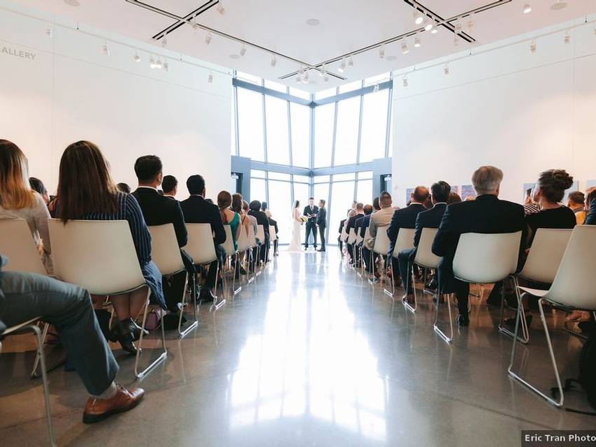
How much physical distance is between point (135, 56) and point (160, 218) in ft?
22.7

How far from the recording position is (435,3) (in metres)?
5.36

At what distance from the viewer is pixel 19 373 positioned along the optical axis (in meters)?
2.19

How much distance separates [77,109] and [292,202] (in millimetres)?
7518

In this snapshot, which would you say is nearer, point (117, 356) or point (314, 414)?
point (314, 414)

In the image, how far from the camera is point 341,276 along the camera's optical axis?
594 cm

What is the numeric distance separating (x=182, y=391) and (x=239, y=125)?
11.1m

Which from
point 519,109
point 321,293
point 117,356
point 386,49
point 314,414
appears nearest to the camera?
point 314,414

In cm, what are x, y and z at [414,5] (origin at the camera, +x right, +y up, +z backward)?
(178, 333, -541)

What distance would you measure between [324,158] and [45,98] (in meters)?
8.89

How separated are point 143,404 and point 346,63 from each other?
748 cm

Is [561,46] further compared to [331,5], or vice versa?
[561,46]

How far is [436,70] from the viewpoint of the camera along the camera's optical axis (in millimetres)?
9706

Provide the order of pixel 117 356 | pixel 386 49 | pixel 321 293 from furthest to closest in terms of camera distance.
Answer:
pixel 386 49
pixel 321 293
pixel 117 356

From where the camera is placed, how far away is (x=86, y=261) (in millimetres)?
1916

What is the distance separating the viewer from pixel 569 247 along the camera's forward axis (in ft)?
5.90

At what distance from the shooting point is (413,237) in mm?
4030

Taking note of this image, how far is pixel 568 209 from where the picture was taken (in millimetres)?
2954

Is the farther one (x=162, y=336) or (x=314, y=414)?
(x=162, y=336)

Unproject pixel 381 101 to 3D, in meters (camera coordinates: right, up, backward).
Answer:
(2.89, 4.18, -12.20)

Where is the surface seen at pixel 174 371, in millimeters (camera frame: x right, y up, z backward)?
(-732, -881, -2145)

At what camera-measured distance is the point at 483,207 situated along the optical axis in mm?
2741

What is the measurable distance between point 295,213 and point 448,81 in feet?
18.2
